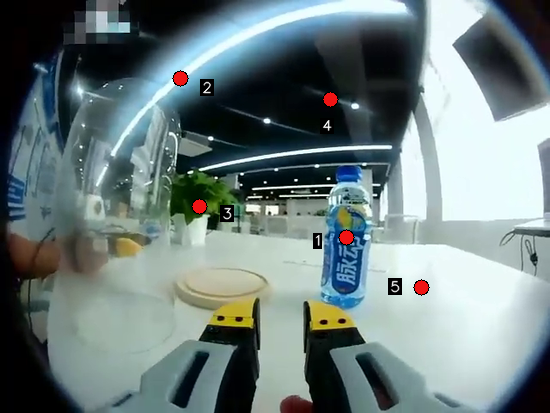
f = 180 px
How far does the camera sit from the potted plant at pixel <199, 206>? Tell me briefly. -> 62.8 cm, roughly.
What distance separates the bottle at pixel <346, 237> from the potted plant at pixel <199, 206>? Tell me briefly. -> Straight line: 56.2 cm.
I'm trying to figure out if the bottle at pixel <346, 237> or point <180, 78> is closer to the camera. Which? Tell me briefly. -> The bottle at pixel <346, 237> is in front.
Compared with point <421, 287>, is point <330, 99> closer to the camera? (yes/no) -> No
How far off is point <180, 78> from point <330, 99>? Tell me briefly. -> About 233.3 cm apart.
